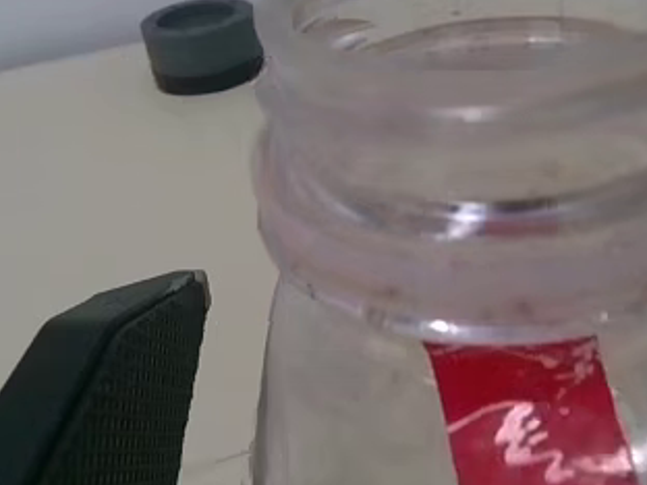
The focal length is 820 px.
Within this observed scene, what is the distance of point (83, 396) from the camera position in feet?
0.231

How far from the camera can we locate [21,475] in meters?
0.063

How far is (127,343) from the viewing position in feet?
0.258

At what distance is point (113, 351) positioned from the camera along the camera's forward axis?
0.249ft

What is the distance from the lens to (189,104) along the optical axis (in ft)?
1.511

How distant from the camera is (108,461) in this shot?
7.4cm

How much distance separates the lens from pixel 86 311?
0.083m

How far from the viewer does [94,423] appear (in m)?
0.071
